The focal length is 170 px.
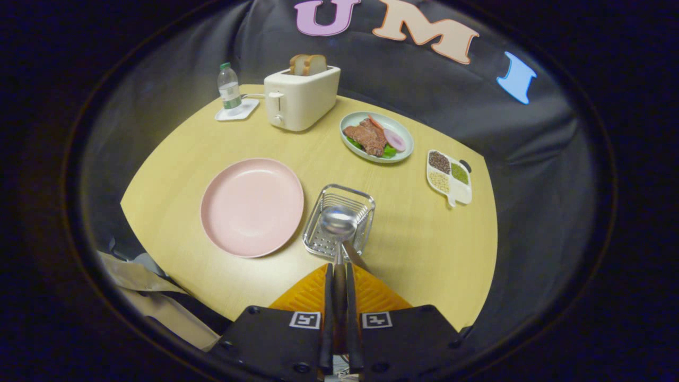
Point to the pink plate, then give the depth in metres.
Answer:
(251, 207), 0.302 metres

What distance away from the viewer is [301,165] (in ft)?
1.21

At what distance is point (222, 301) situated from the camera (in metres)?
0.21

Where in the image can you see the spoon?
(339,222)

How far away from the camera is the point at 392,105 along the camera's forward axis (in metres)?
0.57

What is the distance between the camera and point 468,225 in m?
0.35

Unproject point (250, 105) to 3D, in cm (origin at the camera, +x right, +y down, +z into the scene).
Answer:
(-32.1, -36.7, 45.4)

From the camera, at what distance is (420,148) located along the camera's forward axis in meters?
0.46

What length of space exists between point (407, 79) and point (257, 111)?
531mm

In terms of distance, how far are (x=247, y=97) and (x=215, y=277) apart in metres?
0.68

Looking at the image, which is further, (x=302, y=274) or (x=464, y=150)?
(x=464, y=150)

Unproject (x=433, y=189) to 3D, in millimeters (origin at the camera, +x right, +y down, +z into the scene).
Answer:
(220, -23, 385)

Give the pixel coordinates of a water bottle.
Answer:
(229, 87)

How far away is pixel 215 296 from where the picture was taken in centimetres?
20.7

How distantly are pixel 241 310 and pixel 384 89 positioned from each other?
0.84 m

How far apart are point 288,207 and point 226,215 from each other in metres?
0.13

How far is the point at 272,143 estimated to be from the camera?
0.39 m

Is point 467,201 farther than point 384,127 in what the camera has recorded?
No

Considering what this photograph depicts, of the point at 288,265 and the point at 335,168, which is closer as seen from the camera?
the point at 288,265

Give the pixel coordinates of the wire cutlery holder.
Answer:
[365,204]

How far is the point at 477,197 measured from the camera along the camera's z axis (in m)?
0.40
